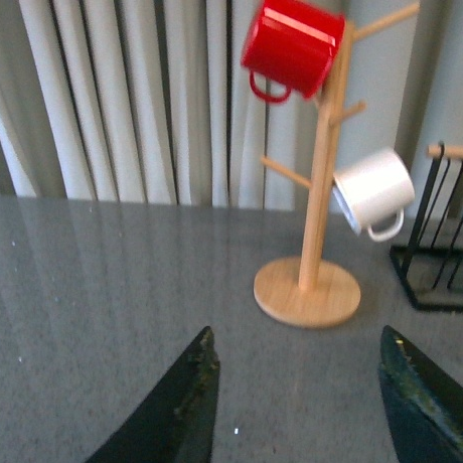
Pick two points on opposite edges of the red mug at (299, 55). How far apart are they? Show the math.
Physical span ~ 6.9 cm
Opposite edges: (248, 37), (330, 67)
Apparent span = sqrt((330 - 248)**2 + (67 - 37)**2) = 87 px
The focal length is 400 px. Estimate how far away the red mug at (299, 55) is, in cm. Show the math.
Depth = focal length * physical span / apparent span = 400 * 6.9 / 87 = 31.7 cm
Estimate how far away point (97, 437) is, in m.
0.312
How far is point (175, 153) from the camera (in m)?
0.637
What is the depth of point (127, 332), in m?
0.415
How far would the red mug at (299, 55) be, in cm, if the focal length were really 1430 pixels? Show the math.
Depth = focal length * physical span / apparent span = 1430 * 6.9 / 87 = 113.4 cm
